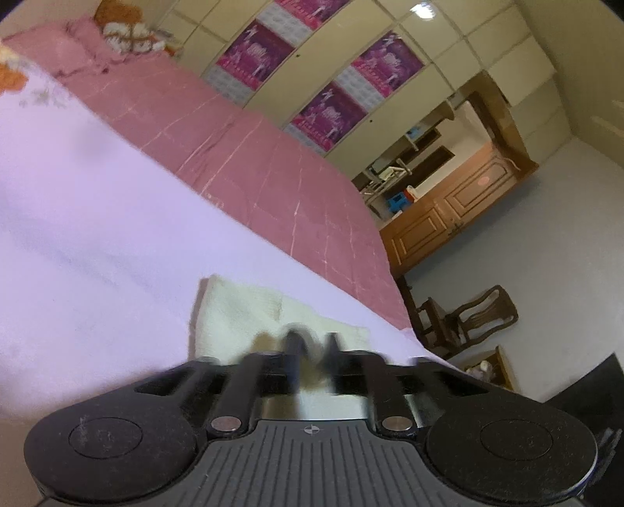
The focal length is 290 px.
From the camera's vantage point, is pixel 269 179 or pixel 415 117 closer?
pixel 269 179

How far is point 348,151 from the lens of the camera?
7.549ft

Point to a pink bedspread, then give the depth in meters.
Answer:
(242, 156), 0.926 meters

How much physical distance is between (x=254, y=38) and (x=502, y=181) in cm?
263.4

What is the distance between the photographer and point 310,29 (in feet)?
5.014

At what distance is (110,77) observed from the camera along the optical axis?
644mm

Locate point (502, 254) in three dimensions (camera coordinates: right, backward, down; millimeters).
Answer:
(1884, -2389, -156)

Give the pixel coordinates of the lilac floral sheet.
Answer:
(98, 234)

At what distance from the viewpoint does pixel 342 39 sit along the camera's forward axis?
5.241 ft

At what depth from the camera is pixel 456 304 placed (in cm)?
262.0

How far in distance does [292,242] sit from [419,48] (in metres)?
2.007

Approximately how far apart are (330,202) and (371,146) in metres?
1.252

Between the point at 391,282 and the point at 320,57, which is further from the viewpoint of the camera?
the point at 320,57

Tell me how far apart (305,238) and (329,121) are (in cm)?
158.2

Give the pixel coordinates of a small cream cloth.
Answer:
[242, 312]

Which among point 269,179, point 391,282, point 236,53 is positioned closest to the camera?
point 269,179

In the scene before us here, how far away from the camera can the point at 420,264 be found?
3257mm

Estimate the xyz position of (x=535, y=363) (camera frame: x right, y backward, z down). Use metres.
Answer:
(1.836, -1.744, 0.758)

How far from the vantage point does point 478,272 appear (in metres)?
2.553

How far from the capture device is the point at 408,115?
6.787 feet

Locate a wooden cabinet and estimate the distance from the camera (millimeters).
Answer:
(449, 218), 2859 millimeters
